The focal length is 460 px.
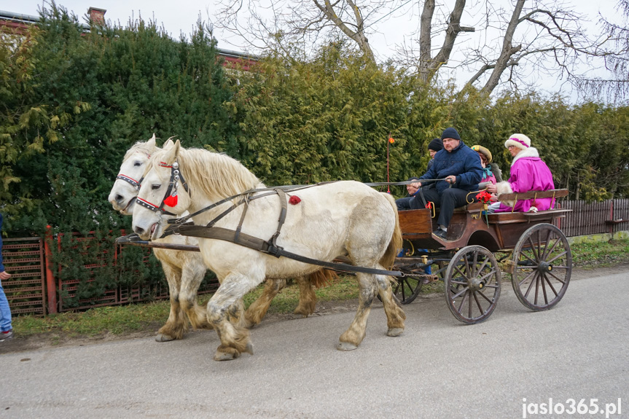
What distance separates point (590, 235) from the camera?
1202 centimetres

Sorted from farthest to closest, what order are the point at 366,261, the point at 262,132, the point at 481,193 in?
1. the point at 262,132
2. the point at 481,193
3. the point at 366,261

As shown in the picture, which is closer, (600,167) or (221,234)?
(221,234)

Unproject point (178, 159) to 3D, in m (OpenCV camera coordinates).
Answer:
(-1.16, -0.42, 3.93)

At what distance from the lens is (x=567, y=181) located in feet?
38.3

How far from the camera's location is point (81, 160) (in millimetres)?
5766

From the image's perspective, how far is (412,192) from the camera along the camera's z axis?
222 inches

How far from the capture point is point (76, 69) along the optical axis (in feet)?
18.7

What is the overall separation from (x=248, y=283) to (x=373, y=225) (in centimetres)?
143

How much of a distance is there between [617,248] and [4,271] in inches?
487

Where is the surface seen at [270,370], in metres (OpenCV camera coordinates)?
(-0.37, 1.37, 3.93)

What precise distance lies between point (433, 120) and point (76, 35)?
6.13m

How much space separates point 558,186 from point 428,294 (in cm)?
669

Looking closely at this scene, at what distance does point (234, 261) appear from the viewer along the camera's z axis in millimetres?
3922

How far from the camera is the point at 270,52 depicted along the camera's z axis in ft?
26.6

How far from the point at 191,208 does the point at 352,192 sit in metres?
1.61

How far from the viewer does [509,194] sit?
18.9 ft

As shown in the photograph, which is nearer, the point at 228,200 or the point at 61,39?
the point at 228,200

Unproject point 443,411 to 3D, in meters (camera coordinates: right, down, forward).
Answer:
(0.87, 1.36, 3.11)

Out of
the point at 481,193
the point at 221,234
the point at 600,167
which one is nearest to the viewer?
the point at 221,234

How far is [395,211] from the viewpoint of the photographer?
16.2 feet

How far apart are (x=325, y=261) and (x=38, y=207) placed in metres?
3.64

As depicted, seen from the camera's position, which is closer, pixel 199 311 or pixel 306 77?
pixel 199 311
